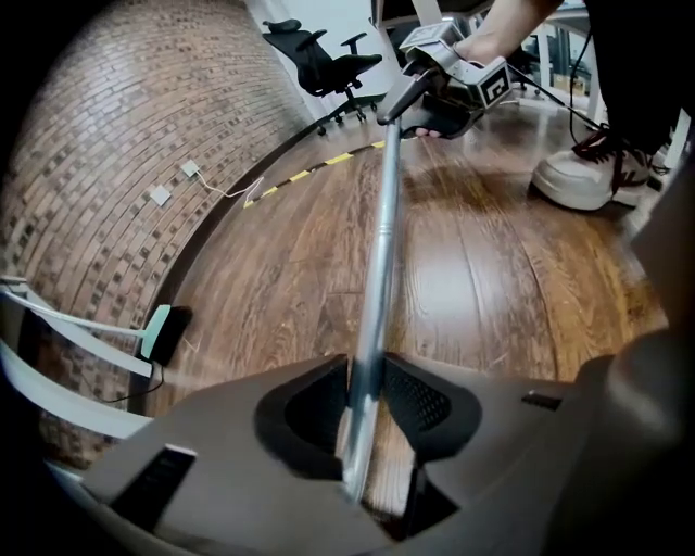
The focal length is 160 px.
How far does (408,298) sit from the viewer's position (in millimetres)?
165

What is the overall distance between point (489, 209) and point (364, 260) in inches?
7.49

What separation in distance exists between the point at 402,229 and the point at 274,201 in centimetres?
48.3

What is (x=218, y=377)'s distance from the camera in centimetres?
18.8

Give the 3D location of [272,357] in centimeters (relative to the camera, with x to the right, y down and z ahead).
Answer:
(-10.0, 10.2, 17.7)

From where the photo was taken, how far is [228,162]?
0.84 m

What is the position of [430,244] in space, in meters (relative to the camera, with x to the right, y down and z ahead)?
(0.095, -0.037, 0.188)

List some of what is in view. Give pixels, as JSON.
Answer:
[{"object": "pole", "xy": [379, 249]}]

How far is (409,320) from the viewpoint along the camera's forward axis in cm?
15.3

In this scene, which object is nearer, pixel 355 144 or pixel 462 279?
pixel 462 279

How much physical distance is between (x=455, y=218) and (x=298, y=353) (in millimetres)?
260

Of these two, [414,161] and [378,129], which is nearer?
[414,161]

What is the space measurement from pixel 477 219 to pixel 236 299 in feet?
1.37

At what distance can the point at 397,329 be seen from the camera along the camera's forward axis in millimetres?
153

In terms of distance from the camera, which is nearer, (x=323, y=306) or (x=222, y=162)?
(x=323, y=306)

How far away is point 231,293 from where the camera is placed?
29.0 centimetres

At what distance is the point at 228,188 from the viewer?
87.0cm

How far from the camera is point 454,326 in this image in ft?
0.44
